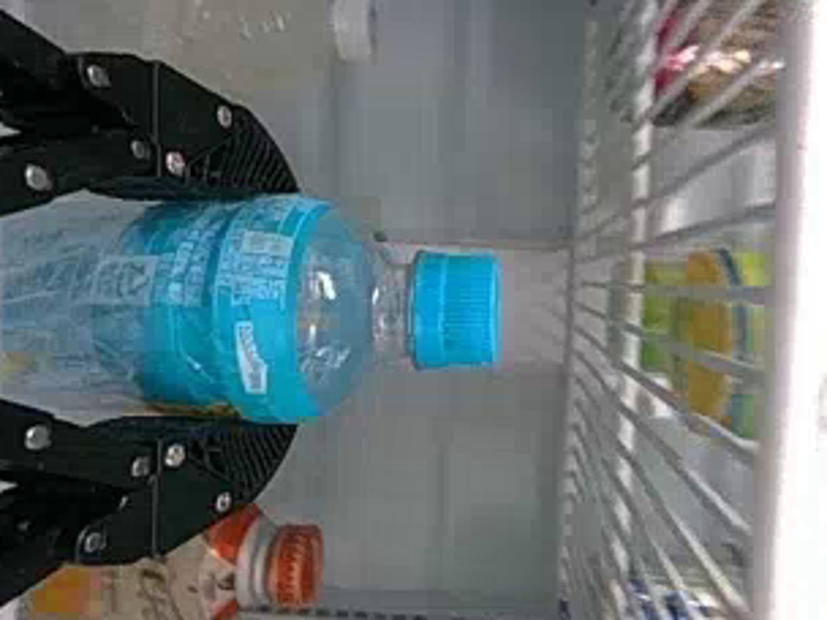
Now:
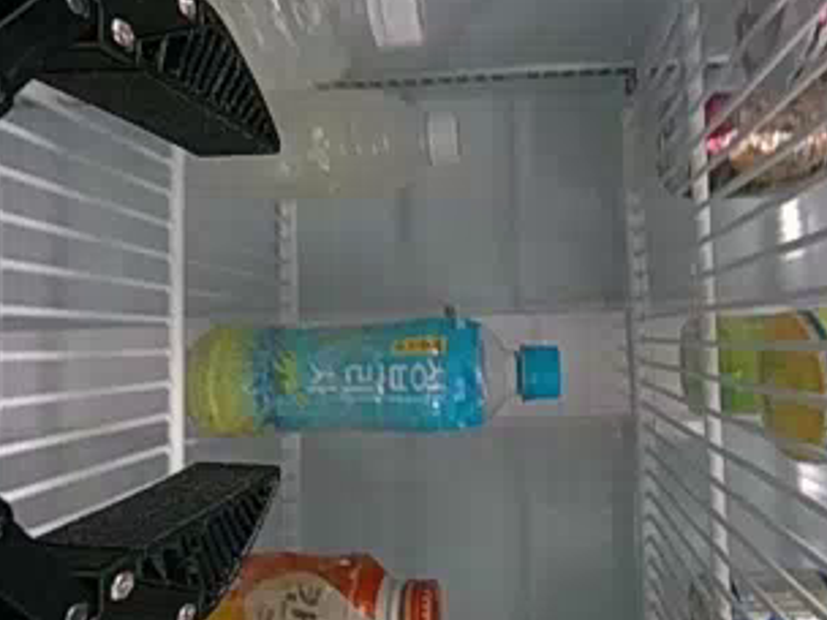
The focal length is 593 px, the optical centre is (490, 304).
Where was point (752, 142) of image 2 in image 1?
[713, 61]
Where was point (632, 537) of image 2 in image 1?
[555, 490]
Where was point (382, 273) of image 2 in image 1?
[306, 189]
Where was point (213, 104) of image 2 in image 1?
out of view
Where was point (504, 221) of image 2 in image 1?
[446, 141]
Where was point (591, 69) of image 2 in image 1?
out of view
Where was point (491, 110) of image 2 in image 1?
[440, 12]
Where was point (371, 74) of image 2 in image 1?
out of view
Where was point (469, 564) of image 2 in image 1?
[381, 507]
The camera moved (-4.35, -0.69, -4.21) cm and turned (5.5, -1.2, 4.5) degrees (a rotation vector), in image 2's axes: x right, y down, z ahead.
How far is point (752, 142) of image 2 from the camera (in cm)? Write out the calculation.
Same point in image 1: (713, 61)
Lens distortion: small
With the camera's turn undone = (713, 61) rotated by (-5.5, 1.2, -4.5) degrees = (702, 107)
Disparity in x = 702 - 752 = -50 px
Pixels from centre = 702 - 490 = 212 px
Depth = (focal length × move right - pixels from centre × move ahead) / disparity = (593 × (-4.35) - 212 × (-4.21)) / (-50) = (-2579.55 - (-892.52)) / (-50) = -1687.03 / (-50) = 33.7 cm
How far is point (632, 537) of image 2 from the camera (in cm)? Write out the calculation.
Same point in image 1: (555, 490)
Lens distortion: small
With the camera's turn undone = (555, 490) rotated by (-5.5, 1.2, -4.5) degrees = (587, 549)
Disparity in x = 587 - 632 = -45 px
Pixels from centre = 587 - 490 = 97 px
Depth = (focal length × move right - pixels from centre × move ahead) / disparity = (593 × (-4.35) - 97 × (-4.21)) / (-45) = (-2579.55 - (-408.37)) / (-45) = -2171.18 / (-45) = 48.2 cm
